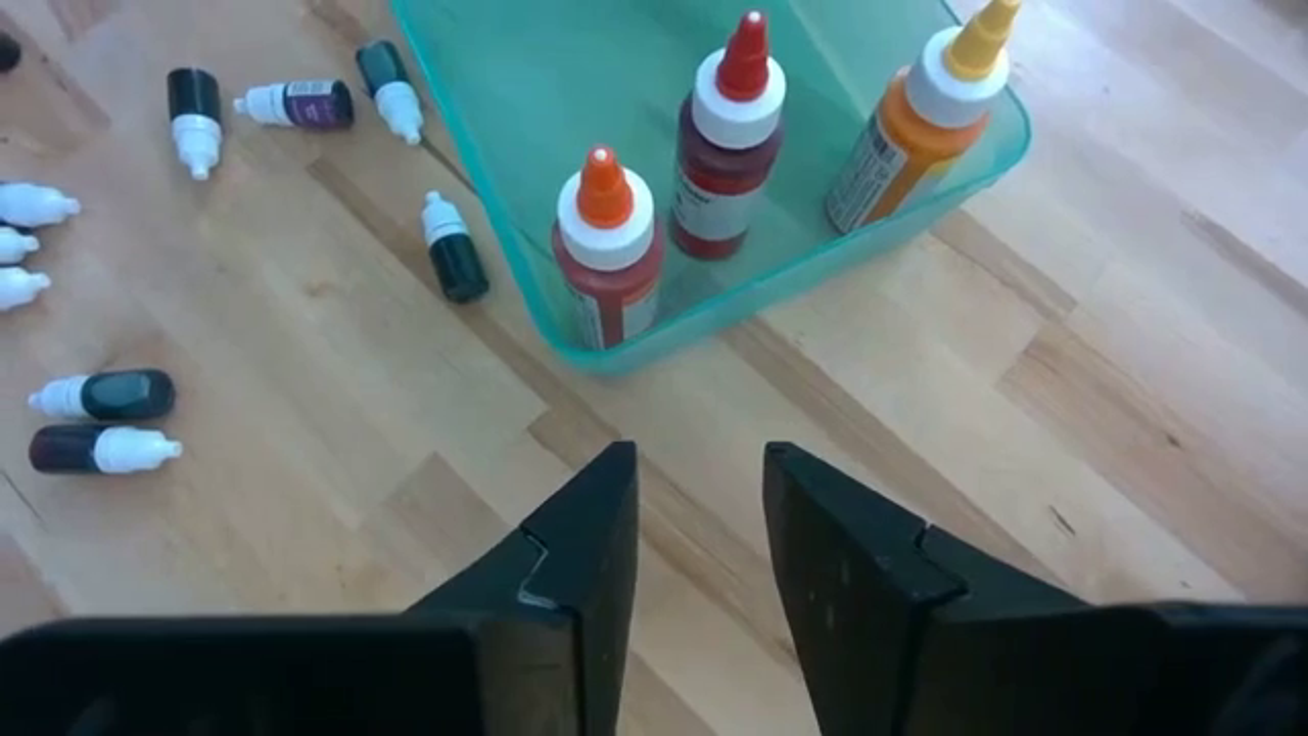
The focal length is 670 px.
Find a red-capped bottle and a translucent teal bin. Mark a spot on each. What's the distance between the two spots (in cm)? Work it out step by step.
Red-capped bottle: at (728, 135), depth ≈ 20.1 cm
Translucent teal bin: at (561, 74), depth ≈ 30.7 cm
Offset in the image plane ≈ 9.2 cm
Depth offset = 30.7 − 20.1 = 10.6 cm
Straight-line distance = √(offset in the image plane² + depth offset²) = √(9.2² + 10.6²) = 14.0 cm
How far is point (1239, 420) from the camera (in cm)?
27.2
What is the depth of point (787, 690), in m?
0.244
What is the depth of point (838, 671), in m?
0.081
